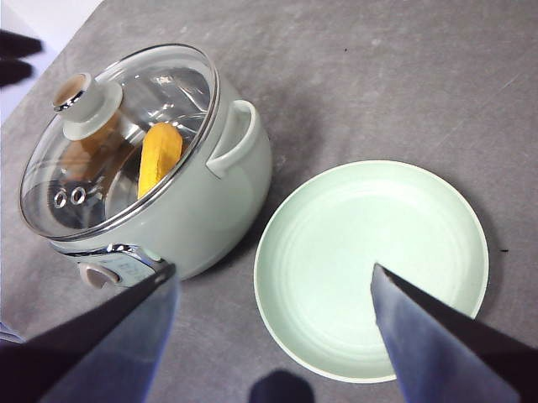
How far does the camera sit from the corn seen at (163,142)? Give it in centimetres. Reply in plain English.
43.7cm, roughly.
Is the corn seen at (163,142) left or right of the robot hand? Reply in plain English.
left
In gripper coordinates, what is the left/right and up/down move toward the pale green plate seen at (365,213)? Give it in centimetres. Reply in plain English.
It's 8.8cm right and 7.3cm down in the gripper's frame.
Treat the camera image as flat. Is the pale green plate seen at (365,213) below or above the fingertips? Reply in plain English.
In the camera image, the pale green plate seen at (365,213) is above the fingertips.
